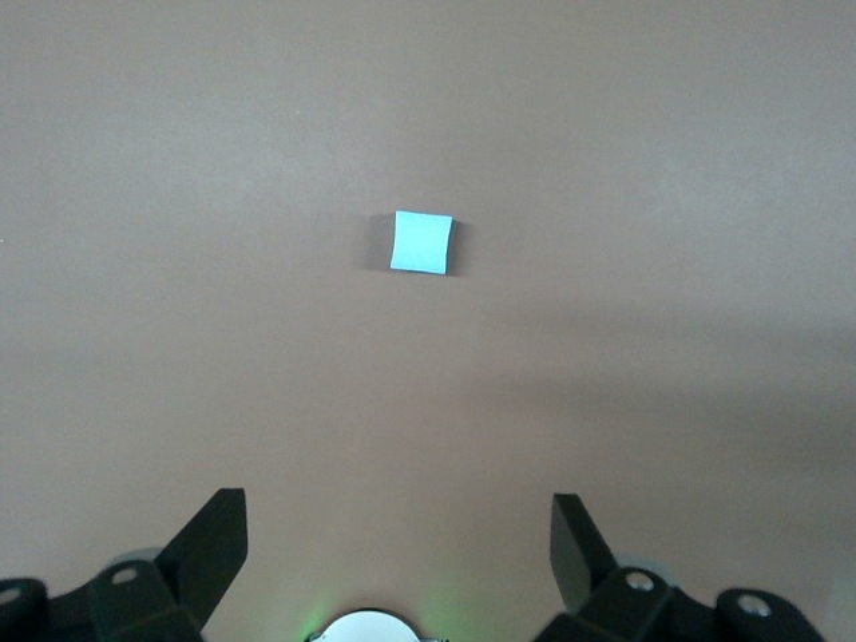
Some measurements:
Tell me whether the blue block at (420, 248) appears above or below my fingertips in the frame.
Above.

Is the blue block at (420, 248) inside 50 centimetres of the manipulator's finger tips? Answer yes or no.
Yes.

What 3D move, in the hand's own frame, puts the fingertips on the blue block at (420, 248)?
Left 0.3 centimetres, then up 11.1 centimetres, then forward 39.9 centimetres.

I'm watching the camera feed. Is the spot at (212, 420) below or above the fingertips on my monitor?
Above.

